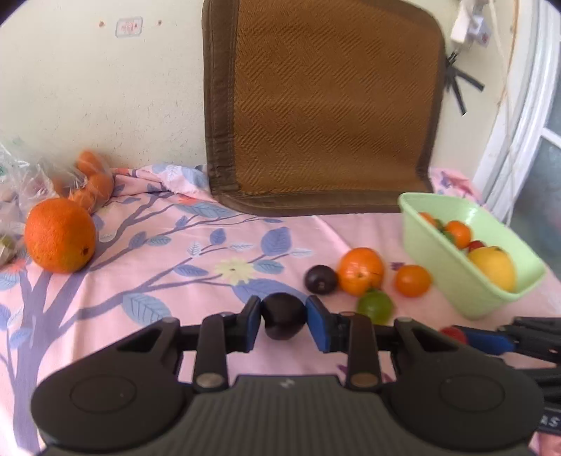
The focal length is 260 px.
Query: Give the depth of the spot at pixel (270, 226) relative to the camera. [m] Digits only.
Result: 0.276
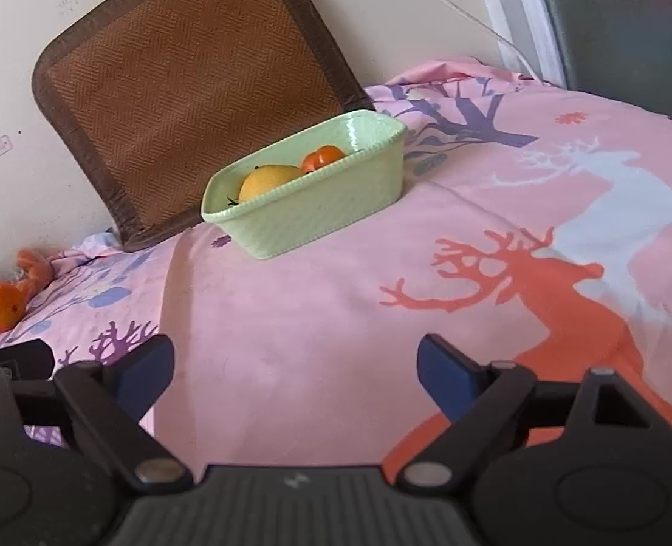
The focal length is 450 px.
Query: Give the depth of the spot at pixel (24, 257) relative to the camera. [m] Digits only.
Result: 0.565
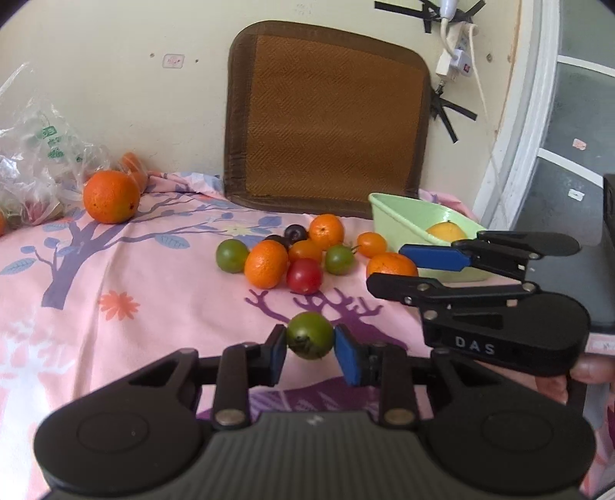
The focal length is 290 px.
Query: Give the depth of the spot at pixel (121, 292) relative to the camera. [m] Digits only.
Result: 0.180
